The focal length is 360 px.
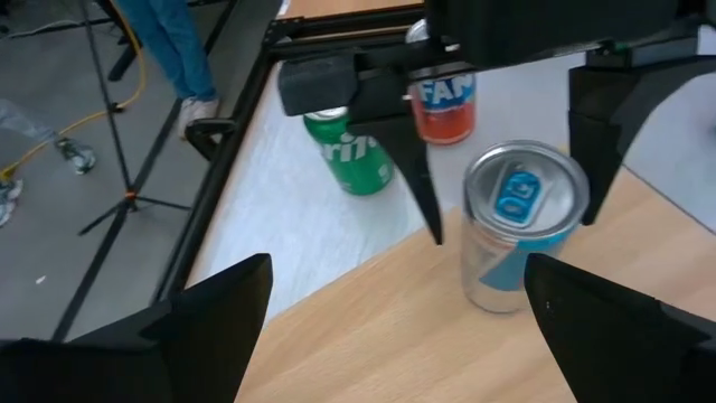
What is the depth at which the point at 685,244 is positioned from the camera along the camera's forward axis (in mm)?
256

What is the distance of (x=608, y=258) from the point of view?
0.869 ft

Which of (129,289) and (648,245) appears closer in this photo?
(648,245)

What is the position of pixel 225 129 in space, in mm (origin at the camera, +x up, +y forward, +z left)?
(100, 480, 181)

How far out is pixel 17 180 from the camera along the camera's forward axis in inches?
83.28

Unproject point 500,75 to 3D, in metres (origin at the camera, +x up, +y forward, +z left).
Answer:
(0.156, 0.436, -0.169)

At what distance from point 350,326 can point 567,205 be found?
184 millimetres

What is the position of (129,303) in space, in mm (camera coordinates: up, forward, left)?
(-416, 1503, 972)

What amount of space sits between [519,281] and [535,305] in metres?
0.12

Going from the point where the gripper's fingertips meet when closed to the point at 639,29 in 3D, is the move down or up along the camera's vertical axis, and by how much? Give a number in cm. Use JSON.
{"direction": "up", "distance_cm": 6.6}

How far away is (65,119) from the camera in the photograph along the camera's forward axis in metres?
2.30

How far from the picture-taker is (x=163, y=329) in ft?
0.20

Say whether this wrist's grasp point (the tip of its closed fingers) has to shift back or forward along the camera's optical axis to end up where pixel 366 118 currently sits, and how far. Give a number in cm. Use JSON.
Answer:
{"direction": "forward", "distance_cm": 4.6}

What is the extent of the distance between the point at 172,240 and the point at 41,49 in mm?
2589

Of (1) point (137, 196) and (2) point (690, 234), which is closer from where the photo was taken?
(2) point (690, 234)

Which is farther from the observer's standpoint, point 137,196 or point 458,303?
point 137,196

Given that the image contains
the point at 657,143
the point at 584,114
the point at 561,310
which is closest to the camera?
the point at 561,310

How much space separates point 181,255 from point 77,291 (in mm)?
1634

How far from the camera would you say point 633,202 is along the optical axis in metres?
0.28

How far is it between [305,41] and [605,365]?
56.9cm

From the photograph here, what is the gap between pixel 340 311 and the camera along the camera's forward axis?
29.1cm

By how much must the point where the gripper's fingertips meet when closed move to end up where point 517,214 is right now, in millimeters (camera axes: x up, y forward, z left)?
(15, 59, -63)

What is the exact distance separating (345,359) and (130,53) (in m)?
2.96

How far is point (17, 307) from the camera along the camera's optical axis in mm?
1649

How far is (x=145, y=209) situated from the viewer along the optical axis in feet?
5.71

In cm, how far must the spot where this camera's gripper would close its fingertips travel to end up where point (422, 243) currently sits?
19.9

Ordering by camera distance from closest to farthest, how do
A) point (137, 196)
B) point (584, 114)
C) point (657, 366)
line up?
point (657, 366) → point (584, 114) → point (137, 196)
